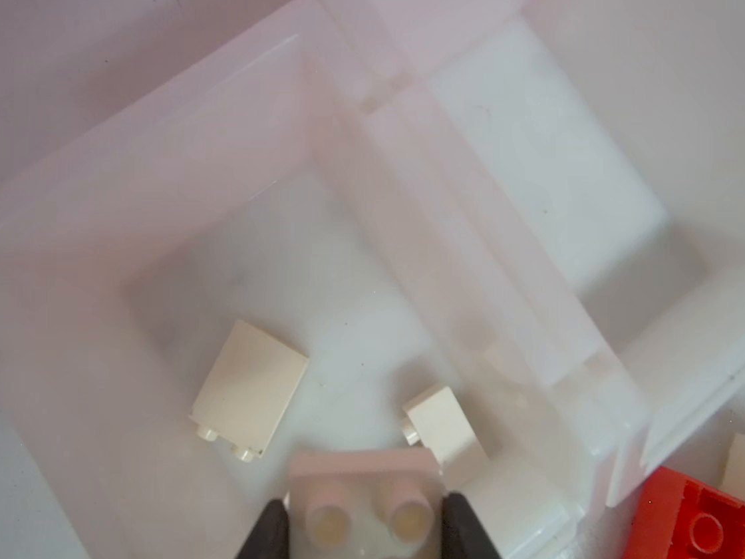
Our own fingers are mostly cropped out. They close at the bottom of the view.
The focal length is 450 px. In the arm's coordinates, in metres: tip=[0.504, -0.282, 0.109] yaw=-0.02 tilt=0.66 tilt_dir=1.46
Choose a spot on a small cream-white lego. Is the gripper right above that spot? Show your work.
Small cream-white lego: at (366, 545)
Going straight down, the gripper lands at: (354, 532)
Gap right in the image ≈ 0.001 m
Gap up in the image ≈ 0.002 m
Image right, in the arm's axes = (cos(yaw), sin(yaw)) = (cos(-0.02), sin(-0.02)) = (1.000, -0.020)
Image up, in the arm's axes = (-sin(yaw), cos(yaw)) = (0.020, 1.000)
Move = gap right × image right + gap up × image up = 0.001 × (1.000, -0.020) + 0.002 × (0.020, 1.000) = (0.001, 0.002) m
New position = tip + move = (0.504, -0.282) + (0.001, 0.002) = (0.505, -0.280) m
Distance to move = √(0.001² + 0.002²) = 0.002 m
Lined up (within 0.02 m)? 0.002 < 0.02, so yes
